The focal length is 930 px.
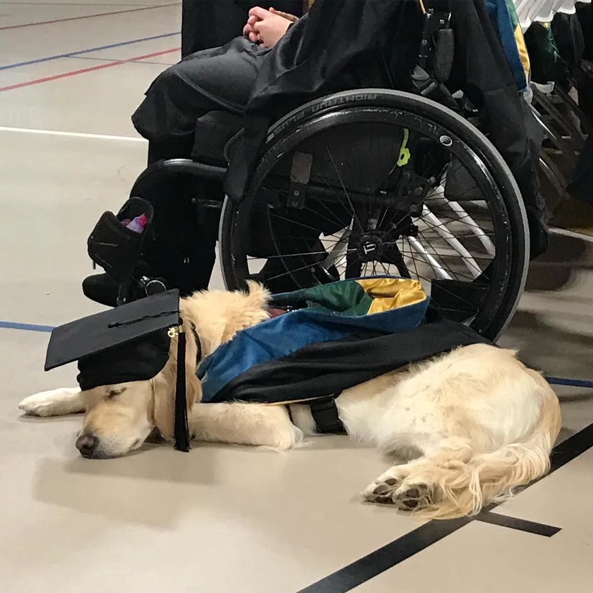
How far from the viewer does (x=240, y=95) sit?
2619mm

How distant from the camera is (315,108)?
2400mm

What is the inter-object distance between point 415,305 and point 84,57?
6.12 m

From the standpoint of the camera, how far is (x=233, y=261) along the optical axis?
8.50ft

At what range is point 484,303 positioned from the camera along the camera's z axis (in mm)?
2490

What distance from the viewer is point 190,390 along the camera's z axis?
219 centimetres

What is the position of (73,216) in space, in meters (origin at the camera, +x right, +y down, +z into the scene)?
(-0.94, -0.34, 3.93)

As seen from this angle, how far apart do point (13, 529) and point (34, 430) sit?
455 millimetres

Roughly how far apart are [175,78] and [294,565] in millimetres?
1488

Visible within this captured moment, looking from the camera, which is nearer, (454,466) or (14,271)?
(454,466)

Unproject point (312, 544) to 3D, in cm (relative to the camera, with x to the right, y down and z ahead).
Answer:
(3, 49, 184)

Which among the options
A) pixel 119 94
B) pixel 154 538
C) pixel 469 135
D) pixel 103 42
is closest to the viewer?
pixel 154 538

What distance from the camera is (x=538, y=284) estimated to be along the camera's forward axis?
352 cm

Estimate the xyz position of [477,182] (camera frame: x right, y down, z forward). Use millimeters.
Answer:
(463, -291, 2371)

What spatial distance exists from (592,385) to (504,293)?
0.46 m

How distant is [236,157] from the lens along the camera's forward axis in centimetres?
247

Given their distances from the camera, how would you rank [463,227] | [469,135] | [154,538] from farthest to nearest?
[463,227], [469,135], [154,538]

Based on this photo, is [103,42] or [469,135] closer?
[469,135]

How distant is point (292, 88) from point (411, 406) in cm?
88

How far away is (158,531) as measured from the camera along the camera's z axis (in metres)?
1.87

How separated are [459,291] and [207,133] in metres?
0.84

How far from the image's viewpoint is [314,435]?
232cm

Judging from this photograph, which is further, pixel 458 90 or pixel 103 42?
pixel 103 42
